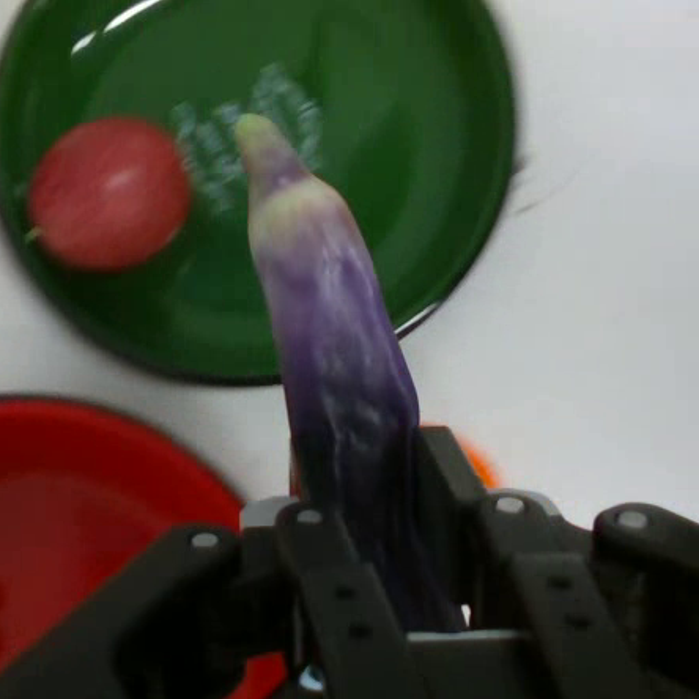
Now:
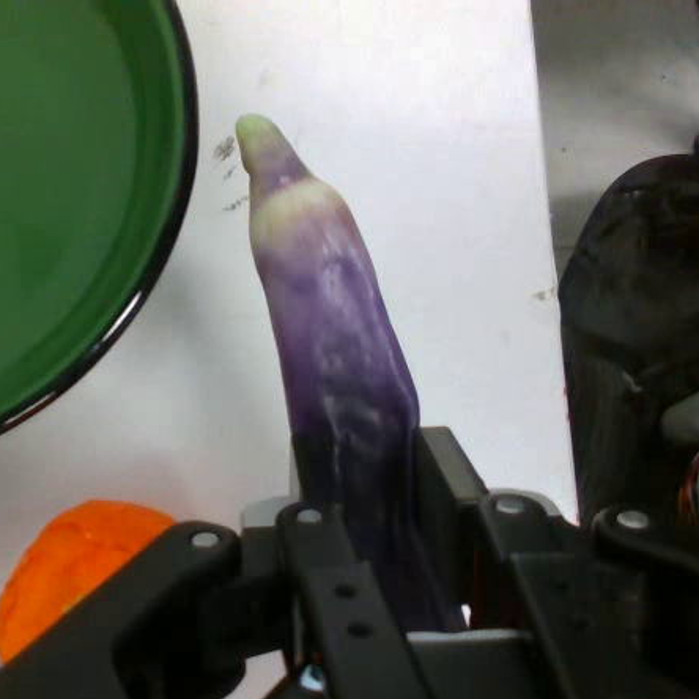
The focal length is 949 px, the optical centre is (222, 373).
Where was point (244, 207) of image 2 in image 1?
[534, 212]
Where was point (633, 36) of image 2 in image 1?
out of view
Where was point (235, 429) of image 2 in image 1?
[514, 382]
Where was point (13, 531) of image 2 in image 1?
hidden
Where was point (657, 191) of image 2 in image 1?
out of view
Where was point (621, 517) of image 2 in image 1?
on the gripper
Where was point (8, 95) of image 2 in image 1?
[356, 107]
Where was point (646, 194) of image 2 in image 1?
out of view
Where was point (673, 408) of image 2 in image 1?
out of view
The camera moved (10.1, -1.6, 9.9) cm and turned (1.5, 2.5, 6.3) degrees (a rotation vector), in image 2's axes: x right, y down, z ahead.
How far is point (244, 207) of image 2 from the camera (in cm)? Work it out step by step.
Match in image 1: (534, 212)
Lens distortion: small
Without the rotation = (534, 212) rotated by (-1.5, -2.5, -6.3) degrees = (470, 209)
Parallax in x = 470 - 244 = 226 px
Pixels from centre = 470 - 222 = 248 px
Depth = (focal length * move right - pixels from centre * move ahead) / parallax = (949 * 10.1 - 248 * 9.9) / 226 = (9584.9 - 2455.2) / 226 = 7129.7 / 226 = 31.5 cm
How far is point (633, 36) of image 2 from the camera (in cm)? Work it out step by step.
Match in image 1: out of view, so can't triangulate
Depth by eye ≈ 90.9 cm
